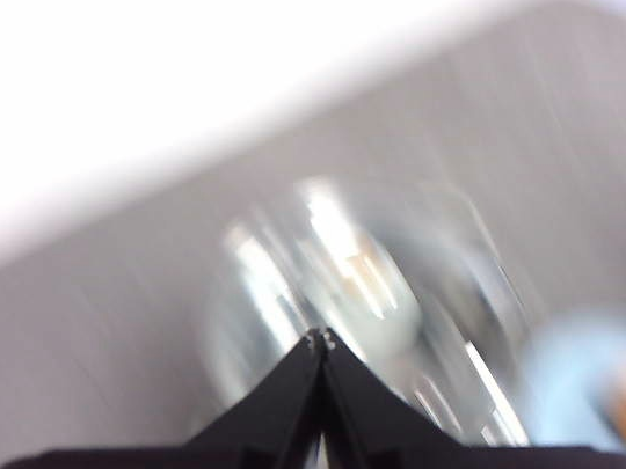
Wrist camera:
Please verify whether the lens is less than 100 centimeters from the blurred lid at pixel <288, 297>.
Yep.
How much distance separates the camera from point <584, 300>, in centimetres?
54.0 centimeters.
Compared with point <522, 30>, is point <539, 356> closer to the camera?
Yep.
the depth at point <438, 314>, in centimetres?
48.0 centimeters.
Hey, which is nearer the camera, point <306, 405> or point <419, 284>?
Point <306, 405>.
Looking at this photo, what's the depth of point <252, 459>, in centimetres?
6.0 centimeters.
